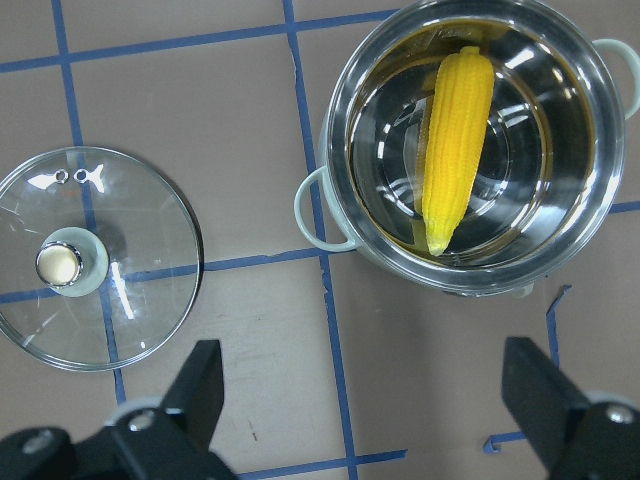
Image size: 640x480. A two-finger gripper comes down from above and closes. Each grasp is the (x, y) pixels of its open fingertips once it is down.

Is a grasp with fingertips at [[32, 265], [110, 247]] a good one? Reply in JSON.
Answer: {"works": true}

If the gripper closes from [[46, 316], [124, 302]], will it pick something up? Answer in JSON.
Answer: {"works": false, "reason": "misses"}

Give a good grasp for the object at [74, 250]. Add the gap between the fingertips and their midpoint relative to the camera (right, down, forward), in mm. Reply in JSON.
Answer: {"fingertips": [[34, 273], [112, 254]], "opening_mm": 79, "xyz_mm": [-250, 25, 458]}

